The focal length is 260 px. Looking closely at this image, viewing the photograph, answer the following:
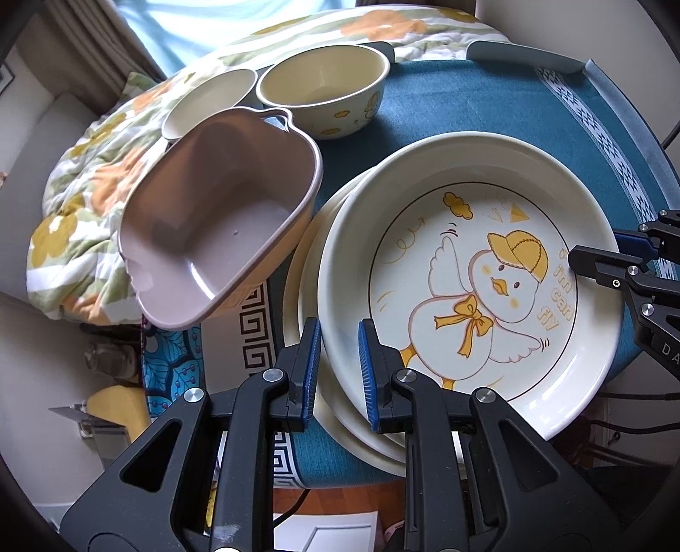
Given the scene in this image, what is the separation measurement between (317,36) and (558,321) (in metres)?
0.97

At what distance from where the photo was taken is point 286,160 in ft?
0.56

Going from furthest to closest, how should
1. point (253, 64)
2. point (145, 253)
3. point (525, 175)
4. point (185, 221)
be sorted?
point (253, 64)
point (185, 221)
point (145, 253)
point (525, 175)

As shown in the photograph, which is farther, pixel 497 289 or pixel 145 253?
pixel 145 253

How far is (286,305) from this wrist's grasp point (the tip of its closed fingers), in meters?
0.03

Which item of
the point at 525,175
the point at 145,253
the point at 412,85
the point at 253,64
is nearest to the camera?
the point at 525,175

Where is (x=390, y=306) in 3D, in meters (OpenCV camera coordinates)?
(0.027, 0.025, 0.137)

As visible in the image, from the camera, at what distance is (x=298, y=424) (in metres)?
0.06

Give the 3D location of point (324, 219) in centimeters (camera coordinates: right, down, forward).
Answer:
(-0.9, -2.3, 14.8)

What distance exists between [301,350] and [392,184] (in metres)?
0.10

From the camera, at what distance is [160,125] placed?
61.7cm

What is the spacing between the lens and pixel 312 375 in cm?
8.1

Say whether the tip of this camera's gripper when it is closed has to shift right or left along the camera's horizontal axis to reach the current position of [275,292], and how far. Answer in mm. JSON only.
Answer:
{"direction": "left", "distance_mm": 46}

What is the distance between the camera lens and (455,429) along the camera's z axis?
62mm

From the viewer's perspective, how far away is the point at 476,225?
14.2 centimetres

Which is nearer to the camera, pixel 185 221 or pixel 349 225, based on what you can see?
pixel 349 225

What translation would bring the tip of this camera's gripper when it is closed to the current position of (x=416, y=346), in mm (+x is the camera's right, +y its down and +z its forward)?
(40, 11, -2)

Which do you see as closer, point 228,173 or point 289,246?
point 289,246

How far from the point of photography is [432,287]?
138mm

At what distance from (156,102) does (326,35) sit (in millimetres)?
667

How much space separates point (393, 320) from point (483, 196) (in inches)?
3.72

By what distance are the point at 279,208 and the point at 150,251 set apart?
0.376ft

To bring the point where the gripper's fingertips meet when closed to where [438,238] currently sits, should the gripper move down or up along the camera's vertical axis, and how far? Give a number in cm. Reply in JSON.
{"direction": "up", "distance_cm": 4.7}

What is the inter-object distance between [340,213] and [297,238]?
3.1cm

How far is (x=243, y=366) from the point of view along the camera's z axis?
0.16 meters

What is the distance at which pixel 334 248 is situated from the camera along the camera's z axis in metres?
0.12

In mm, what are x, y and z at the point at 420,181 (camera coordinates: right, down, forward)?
(47, -47, 147)
